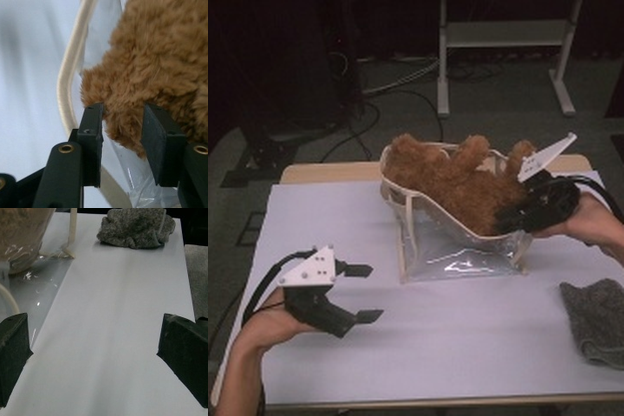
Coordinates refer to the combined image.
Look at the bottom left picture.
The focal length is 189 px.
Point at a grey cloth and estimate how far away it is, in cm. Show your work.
Pixel: (137, 228)
Edge pixels: (100, 228), (174, 228)
Size in the image = 174 − 100 = 74 px
Physical size ≈ 16.0 cm
Distance from the camera = focal length × physical size ÷ size in the image = 189 × 16.0 ÷ 74 = 40.9 cm
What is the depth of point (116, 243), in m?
0.41
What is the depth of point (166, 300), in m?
0.30
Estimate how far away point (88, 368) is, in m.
0.23
